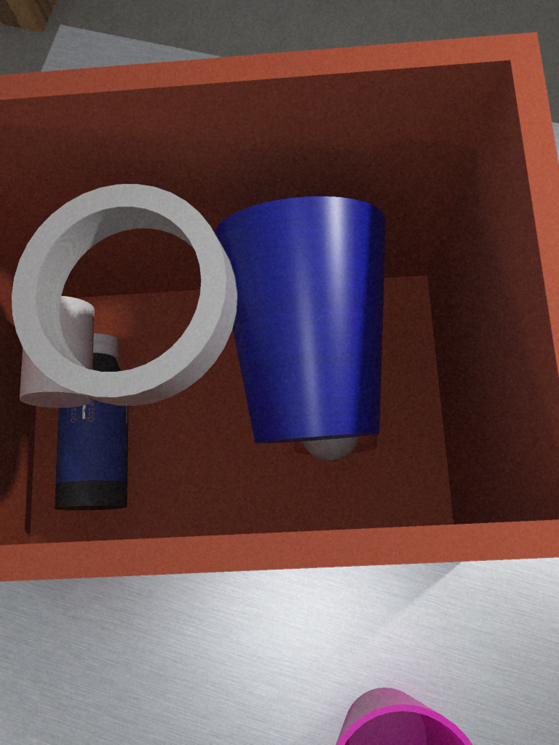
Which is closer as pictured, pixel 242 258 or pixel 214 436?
pixel 242 258

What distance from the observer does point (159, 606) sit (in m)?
0.433

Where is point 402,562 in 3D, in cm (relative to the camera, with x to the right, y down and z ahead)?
(4.0, 6.2, 22.1)

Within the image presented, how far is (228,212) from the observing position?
37.4 centimetres

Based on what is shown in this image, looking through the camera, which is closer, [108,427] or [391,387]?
[108,427]

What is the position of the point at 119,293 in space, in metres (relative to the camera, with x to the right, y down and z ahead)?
(-0.115, -0.056, 0.483)

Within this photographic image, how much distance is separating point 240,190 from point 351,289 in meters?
0.092

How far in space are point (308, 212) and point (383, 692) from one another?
0.888 ft

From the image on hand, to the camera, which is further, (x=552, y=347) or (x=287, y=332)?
(x=287, y=332)

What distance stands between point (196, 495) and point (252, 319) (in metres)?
0.179

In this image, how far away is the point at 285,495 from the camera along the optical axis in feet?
1.452

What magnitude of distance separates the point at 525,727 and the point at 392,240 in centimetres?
30.3

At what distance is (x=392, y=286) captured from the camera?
0.475 metres

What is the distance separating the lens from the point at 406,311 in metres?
0.469

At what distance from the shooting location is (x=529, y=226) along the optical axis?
254mm

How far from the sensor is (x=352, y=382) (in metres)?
0.302

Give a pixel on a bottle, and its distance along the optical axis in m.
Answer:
[93, 446], 0.415 m

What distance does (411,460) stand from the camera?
444 millimetres
